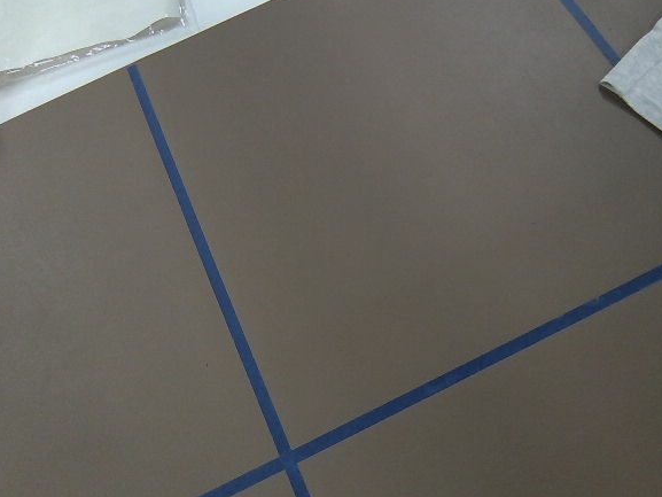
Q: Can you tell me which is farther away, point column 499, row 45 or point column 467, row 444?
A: point column 499, row 45
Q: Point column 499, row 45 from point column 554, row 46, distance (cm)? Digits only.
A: 4.9
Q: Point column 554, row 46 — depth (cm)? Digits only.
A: 48.2
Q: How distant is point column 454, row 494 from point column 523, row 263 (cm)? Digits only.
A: 18.4
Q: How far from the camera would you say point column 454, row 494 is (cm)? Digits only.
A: 38.5
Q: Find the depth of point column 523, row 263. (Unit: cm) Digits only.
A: 42.8
